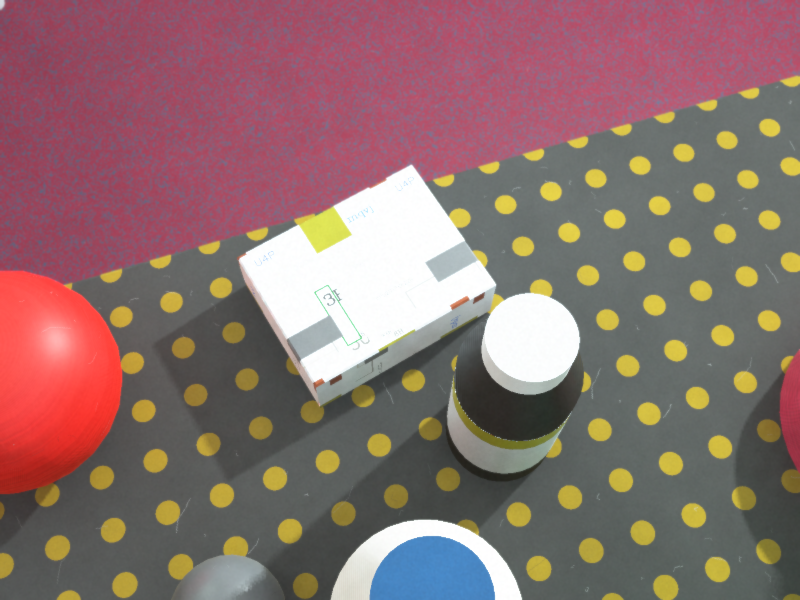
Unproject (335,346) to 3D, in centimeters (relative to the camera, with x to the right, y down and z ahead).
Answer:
(-2.6, 1.9, 39.8)

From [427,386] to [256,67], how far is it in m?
0.981

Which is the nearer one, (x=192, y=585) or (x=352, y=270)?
(x=192, y=585)

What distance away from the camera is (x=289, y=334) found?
400 millimetres

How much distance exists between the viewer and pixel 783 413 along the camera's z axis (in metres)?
0.414

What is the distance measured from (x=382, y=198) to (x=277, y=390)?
0.304ft

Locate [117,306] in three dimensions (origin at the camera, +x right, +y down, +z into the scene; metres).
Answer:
(-0.123, 0.003, 0.435)

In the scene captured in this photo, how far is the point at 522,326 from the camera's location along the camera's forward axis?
0.317 m

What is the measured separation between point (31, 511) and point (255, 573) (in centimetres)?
10.6

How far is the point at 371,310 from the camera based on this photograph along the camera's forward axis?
0.404 m

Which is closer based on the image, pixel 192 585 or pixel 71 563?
pixel 192 585

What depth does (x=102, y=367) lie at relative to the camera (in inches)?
14.53

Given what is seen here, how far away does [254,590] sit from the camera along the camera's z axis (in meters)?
0.352

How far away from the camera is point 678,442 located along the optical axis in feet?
1.355

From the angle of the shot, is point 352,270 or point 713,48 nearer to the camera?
point 352,270

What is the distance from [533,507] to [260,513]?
110mm

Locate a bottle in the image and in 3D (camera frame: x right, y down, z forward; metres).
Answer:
[514,387], at (0.037, 0.028, 0.318)

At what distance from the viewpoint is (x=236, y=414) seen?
417 millimetres
